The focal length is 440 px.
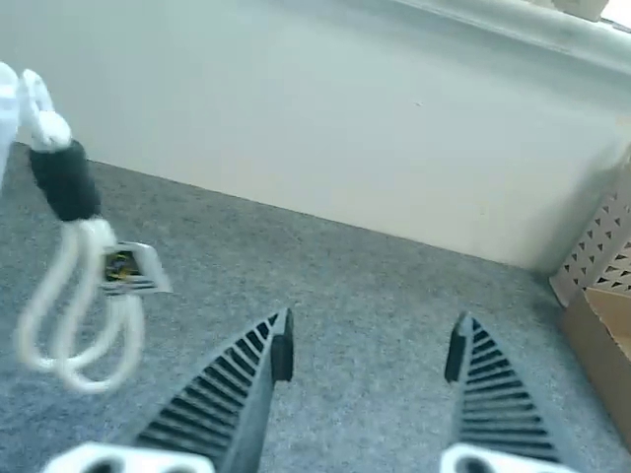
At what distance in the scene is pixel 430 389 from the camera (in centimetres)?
34.6

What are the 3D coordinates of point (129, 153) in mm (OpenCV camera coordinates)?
(-217, -92, 492)

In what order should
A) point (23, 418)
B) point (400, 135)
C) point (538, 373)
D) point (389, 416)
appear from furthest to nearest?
point (400, 135) → point (538, 373) → point (389, 416) → point (23, 418)

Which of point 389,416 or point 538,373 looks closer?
point 389,416

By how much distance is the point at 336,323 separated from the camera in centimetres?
37.9

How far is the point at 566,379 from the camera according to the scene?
398mm

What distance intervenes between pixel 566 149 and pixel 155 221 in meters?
0.419

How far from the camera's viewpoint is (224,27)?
41.3 cm

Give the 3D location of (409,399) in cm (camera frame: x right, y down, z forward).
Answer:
(6.2, 12.2, 33.3)

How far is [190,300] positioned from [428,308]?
21.9 cm

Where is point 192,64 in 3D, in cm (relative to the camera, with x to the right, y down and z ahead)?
(-13.0, -16.8, 43.5)

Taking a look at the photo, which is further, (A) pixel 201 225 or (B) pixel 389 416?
(A) pixel 201 225

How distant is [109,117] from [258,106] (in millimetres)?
160

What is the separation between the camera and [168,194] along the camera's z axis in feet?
1.540

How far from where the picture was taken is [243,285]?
38.7 centimetres

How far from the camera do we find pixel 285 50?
422 mm

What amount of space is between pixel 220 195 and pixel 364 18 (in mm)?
233

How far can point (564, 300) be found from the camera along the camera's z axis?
1.616 feet

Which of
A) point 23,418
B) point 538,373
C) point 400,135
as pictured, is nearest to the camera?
point 23,418

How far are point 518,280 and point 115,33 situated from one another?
0.492 metres

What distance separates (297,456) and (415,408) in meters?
0.099

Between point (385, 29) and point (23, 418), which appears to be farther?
point (385, 29)

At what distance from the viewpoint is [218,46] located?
42.4 cm
